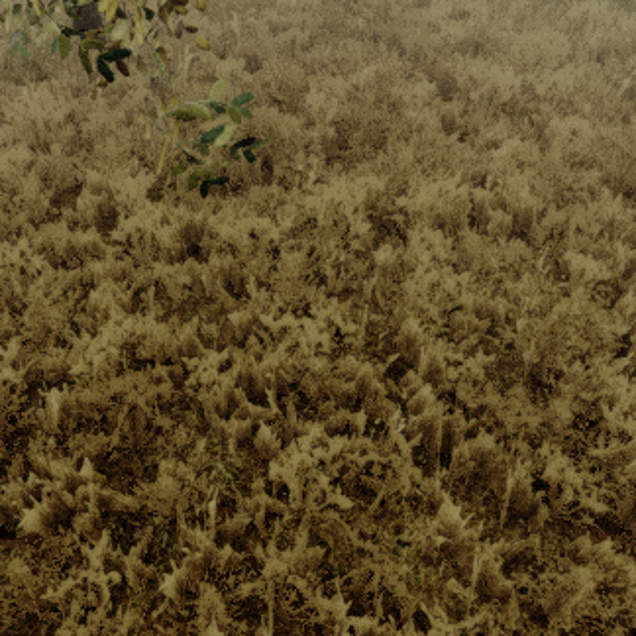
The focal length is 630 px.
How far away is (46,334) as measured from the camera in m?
4.67

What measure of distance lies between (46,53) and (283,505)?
255 inches

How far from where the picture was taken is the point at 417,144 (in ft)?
21.3

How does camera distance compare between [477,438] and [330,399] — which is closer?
[477,438]

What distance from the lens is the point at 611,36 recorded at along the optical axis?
848 centimetres

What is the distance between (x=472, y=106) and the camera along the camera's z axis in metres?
7.28

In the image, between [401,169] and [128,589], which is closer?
[128,589]

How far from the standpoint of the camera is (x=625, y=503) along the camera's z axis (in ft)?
13.2

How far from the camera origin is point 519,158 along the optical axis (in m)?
6.56

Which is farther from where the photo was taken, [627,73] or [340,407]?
[627,73]

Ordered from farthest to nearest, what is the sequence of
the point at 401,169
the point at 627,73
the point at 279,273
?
the point at 627,73, the point at 401,169, the point at 279,273

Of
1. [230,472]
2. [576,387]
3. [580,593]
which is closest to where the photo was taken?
[580,593]

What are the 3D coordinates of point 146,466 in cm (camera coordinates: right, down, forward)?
(-116, 98, 411)

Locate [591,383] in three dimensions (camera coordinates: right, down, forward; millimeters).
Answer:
(1728, 408, 4524)

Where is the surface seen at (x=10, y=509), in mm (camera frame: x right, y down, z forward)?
(-1904, 1180, 3686)

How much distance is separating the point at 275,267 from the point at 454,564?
2599mm

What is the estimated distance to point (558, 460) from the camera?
12.8ft

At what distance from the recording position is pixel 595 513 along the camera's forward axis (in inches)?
152

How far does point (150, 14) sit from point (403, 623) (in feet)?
11.1

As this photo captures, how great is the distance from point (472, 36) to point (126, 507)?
748 cm

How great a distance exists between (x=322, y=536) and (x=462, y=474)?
99 centimetres

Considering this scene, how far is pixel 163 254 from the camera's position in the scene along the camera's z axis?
5358 mm

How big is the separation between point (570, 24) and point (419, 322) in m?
6.21
